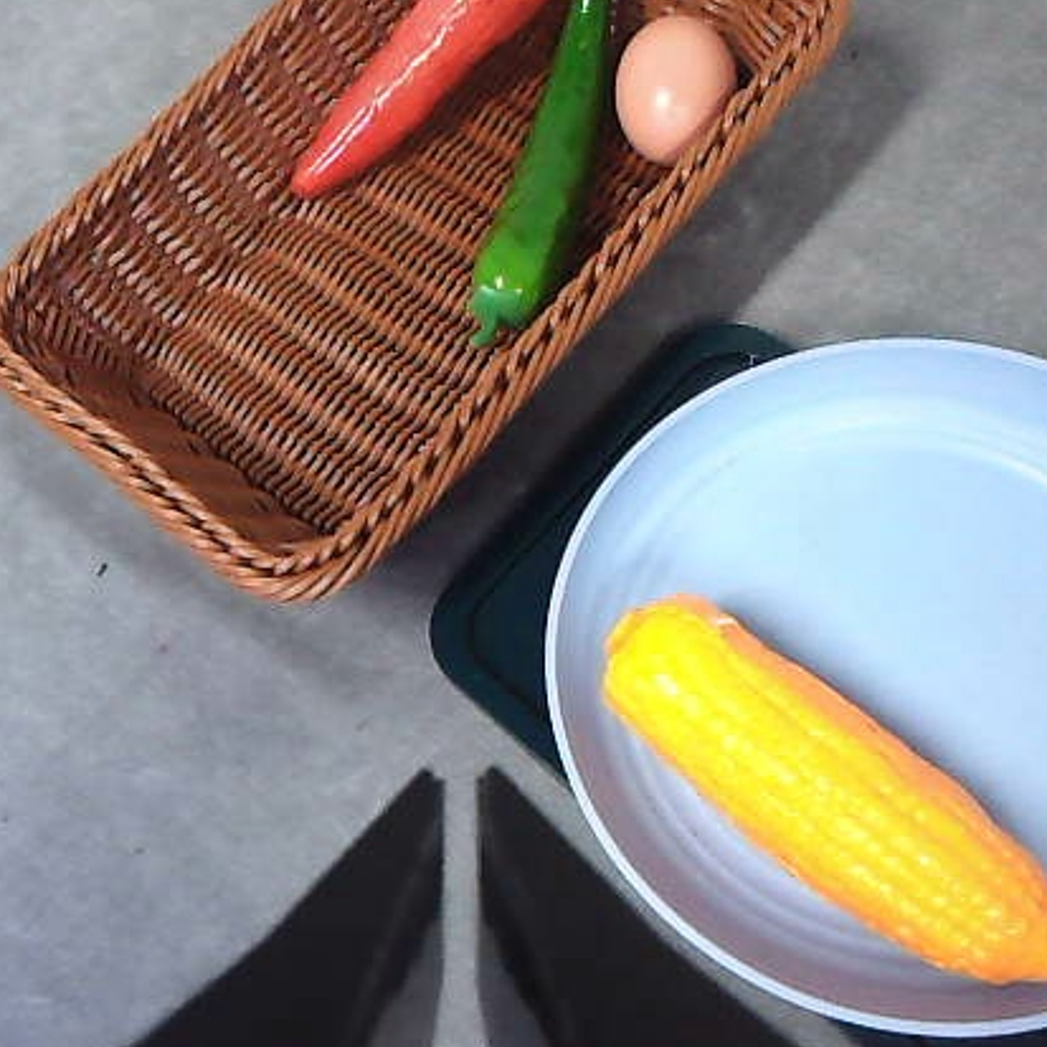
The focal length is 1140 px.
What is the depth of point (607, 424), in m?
0.398
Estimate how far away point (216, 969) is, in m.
0.357
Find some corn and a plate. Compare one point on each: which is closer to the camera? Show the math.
Corn: pixel (802, 771), depth ≈ 29.5 cm
Plate: pixel (967, 531), depth ≈ 35.0 cm
Compare the depths: 29.5 < 35.0
Answer: corn
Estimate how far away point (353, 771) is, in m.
0.373
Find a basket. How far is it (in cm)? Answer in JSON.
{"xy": [249, 348], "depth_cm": 44.3}
